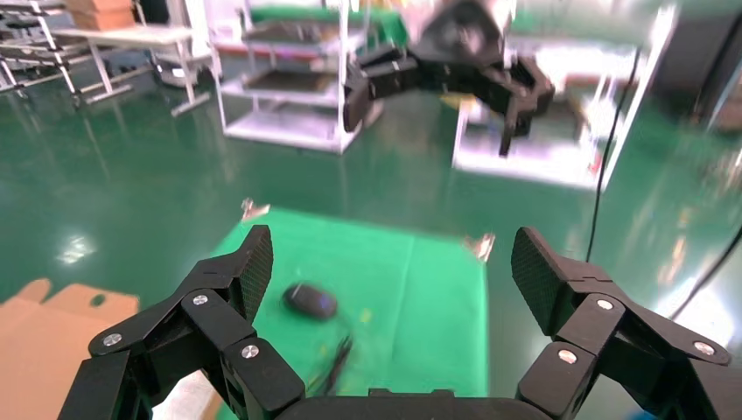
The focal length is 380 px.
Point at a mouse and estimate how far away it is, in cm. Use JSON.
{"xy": [307, 299], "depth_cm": 67.0}
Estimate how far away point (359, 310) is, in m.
0.684
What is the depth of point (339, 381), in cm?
57.9
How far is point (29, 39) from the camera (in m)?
3.136
